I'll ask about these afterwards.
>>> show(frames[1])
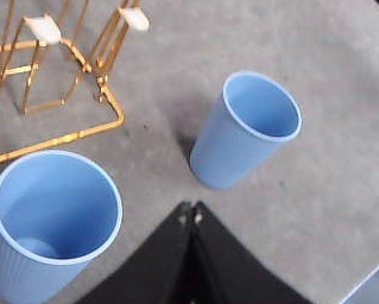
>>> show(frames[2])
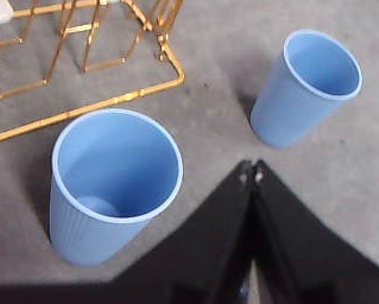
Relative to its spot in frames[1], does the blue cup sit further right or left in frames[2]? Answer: right
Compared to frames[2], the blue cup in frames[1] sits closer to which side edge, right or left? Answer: left
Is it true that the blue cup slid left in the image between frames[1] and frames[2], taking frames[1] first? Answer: no
